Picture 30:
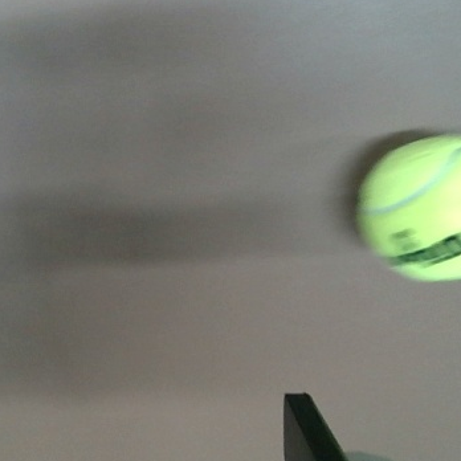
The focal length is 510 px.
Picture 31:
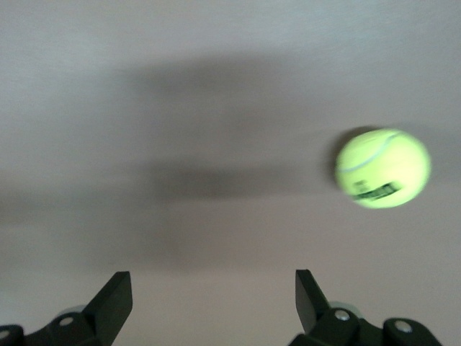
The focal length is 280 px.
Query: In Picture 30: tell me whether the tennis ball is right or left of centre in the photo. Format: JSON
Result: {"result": "right"}
